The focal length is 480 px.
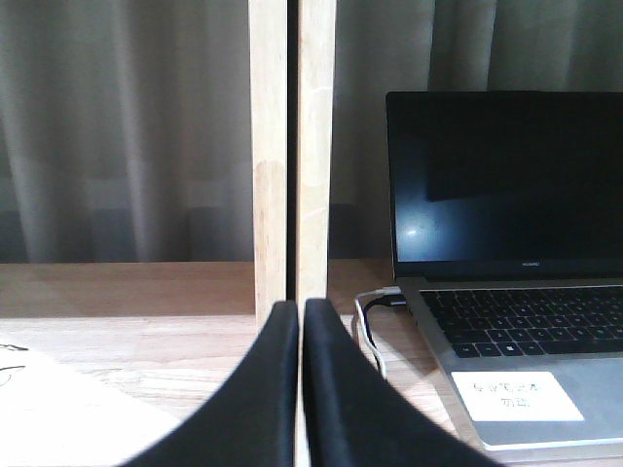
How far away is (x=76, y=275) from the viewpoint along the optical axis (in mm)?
580

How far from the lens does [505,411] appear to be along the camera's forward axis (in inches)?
13.58

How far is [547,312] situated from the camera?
464mm

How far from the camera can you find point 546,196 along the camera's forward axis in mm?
538

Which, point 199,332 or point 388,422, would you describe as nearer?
point 388,422

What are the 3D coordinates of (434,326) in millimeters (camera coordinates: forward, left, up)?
(442, -123, -104)

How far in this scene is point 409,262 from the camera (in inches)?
20.68

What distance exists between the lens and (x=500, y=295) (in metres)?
0.50

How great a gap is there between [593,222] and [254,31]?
477mm

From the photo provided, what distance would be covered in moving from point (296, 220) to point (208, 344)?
0.702ft

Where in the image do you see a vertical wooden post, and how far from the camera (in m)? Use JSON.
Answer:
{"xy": [313, 156], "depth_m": 0.258}

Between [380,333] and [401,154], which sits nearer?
[380,333]

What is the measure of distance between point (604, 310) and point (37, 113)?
2.183 ft

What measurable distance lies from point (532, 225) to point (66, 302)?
0.51 meters

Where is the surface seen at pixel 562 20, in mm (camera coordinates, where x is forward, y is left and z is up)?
(590, -319, 235)

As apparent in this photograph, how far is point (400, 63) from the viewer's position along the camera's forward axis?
1.956ft

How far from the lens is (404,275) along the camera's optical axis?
0.53m

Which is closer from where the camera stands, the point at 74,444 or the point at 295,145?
the point at 295,145
